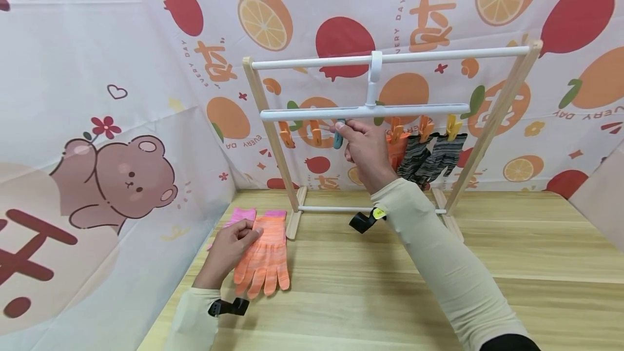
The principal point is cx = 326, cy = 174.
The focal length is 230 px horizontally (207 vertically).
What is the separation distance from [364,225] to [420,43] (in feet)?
1.281

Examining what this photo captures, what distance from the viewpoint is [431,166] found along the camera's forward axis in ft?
1.660

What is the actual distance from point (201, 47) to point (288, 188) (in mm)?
386

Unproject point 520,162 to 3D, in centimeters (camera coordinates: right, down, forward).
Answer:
(53.9, -3.7, 64.0)

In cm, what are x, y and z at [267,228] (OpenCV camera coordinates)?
(-12.1, 12.2, 47.0)

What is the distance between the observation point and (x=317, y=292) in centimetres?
48.7

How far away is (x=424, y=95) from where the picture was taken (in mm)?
506

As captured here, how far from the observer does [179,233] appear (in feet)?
1.903

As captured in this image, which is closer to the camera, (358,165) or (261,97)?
(358,165)

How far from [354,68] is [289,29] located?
14.8cm

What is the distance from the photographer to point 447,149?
0.489 metres

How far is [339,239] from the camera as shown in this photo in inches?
23.55

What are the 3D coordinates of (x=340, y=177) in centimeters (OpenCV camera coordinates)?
(4.4, 1.0, 71.5)

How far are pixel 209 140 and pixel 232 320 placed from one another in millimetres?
454

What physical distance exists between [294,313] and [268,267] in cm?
11.1

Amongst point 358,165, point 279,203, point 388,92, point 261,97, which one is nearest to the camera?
point 358,165

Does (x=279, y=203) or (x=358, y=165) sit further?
(x=279, y=203)

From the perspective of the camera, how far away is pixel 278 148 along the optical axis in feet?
1.629

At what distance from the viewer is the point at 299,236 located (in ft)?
2.024

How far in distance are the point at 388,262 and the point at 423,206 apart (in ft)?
0.921

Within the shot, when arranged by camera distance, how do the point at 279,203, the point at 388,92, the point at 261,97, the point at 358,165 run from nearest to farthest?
the point at 358,165
the point at 261,97
the point at 388,92
the point at 279,203

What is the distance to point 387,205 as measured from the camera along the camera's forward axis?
1.019 feet

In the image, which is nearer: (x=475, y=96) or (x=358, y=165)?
(x=358, y=165)
